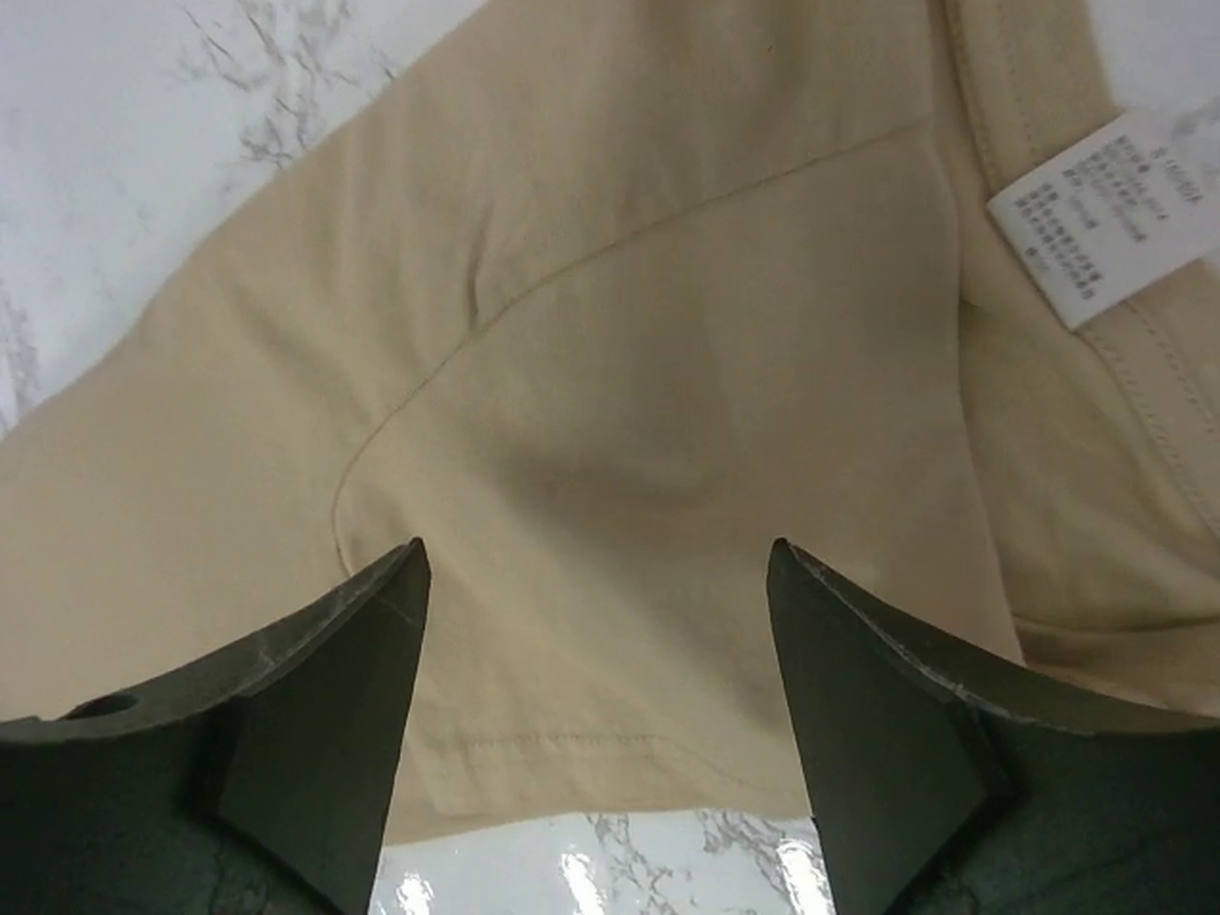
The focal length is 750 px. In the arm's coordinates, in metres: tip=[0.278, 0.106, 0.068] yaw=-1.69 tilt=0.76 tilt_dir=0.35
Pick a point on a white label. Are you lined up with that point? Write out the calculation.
White label: at (1119, 210)
Spot straight below the gripper: (654, 519)
Error right in the image ≈ 0.092 m
Error up in the image ≈ 0.068 m
Image right, in the arm's axes = (cos(yaw), sin(yaw)) = (cos(-1.69), sin(-1.69)) = (-0.119, -0.993)
Image up, in the arm's axes = (-sin(yaw), cos(yaw)) = (0.993, -0.119)
Move = error right × image right + error up × image up = 0.092 × (-0.119, -0.993) + 0.068 × (0.993, -0.119) = (0.057, -0.099) m
Goal = tip + move = (0.278, 0.106) + (0.057, -0.099) = (0.335, 0.007) m
Distance to move = √(0.057² + (-0.099)²) = 0.114 m
Lined up (within 0.02 m)? 0.114 ≥ 0.02, so no
